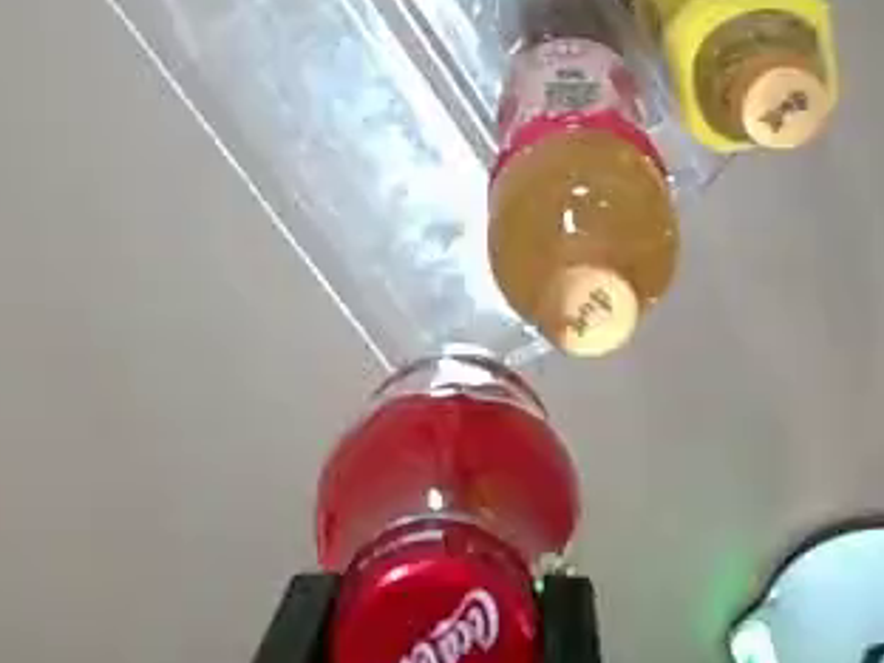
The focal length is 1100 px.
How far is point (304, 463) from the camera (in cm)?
69.7
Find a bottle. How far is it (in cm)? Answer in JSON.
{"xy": [415, 599], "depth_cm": 13.6}
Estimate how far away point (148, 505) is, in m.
0.716
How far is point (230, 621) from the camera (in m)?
0.755
